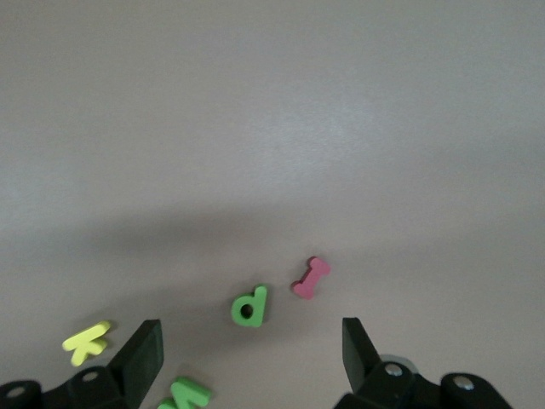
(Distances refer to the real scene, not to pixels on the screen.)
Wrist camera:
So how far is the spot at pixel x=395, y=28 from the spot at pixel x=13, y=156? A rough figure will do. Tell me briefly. That's roughly 295 millimetres.
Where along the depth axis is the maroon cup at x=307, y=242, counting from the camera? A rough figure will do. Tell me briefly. This photo doesn't show any maroon cup.
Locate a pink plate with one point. I can't answer that: there isn't a pink plate in the photo.
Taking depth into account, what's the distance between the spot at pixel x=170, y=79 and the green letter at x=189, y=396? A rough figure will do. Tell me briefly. That's roughly 240 millimetres.
